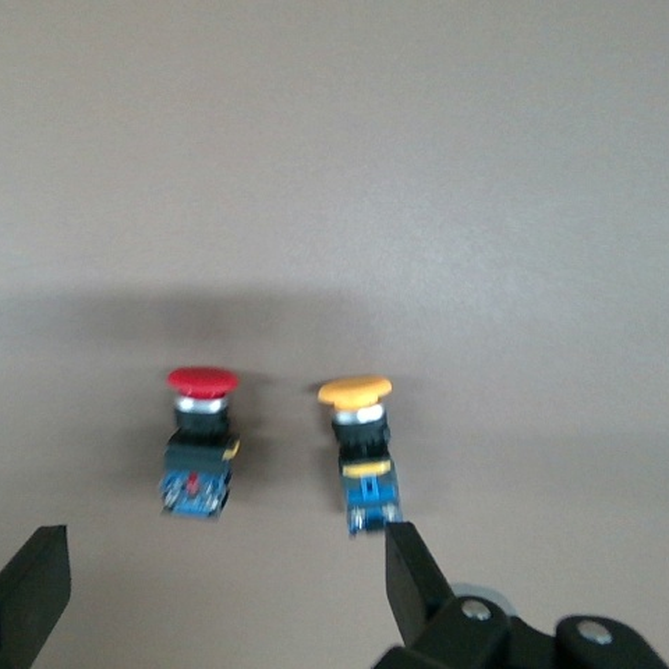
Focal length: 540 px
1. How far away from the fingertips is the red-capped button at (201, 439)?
133 mm.
